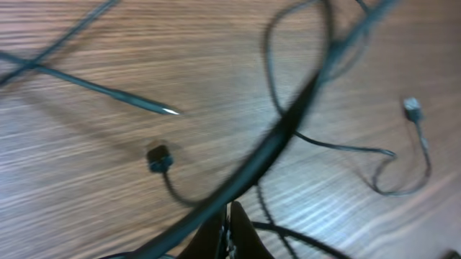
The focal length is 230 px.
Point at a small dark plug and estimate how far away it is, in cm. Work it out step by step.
Location: (159, 158)
Edge pixels: (154, 148), (164, 172)
Span in pixels = √((164 − 154)² + (172 − 148)²) = 26 px
Physical span ≈ 1.9 cm
Distance = focal length × physical span / span in pixels = 230 × 1.9 / 26 = 16.8 cm
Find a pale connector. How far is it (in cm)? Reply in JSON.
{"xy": [413, 108], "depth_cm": 30.5}
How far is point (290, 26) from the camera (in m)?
0.220
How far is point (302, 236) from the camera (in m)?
0.222
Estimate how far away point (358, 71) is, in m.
0.262
